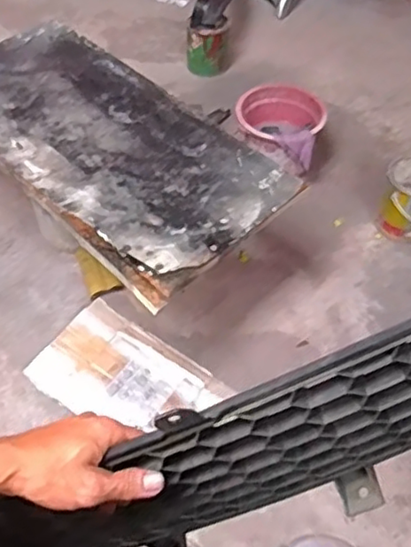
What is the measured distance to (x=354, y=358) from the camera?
0.46 metres

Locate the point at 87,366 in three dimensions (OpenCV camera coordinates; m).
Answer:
(-0.285, 0.217, 1.556)

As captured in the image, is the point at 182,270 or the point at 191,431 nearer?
the point at 191,431

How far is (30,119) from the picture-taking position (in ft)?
5.03

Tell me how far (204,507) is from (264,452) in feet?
0.36

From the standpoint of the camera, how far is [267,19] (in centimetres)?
247.4

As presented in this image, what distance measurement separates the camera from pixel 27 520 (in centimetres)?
60.5

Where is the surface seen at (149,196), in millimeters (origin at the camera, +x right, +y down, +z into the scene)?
(-127, -177, 1402)

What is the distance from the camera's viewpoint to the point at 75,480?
50.3 centimetres

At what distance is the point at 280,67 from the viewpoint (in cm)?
228.7

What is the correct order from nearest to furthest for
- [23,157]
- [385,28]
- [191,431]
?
[191,431]
[23,157]
[385,28]

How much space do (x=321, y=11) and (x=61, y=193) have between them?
1650 mm

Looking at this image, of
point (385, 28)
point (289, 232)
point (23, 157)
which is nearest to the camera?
point (23, 157)

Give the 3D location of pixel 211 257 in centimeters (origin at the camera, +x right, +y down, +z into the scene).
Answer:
(1.2, -3.9, 129.7)

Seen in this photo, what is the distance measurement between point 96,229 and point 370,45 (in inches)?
61.28

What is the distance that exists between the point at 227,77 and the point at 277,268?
841mm

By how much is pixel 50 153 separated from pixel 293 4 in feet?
5.13

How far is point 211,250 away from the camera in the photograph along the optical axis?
1.31m

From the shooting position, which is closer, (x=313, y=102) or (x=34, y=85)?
(x=34, y=85)

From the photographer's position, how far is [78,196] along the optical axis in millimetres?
1373

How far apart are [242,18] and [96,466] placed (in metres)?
2.33

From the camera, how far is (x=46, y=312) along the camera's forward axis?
1.65 metres
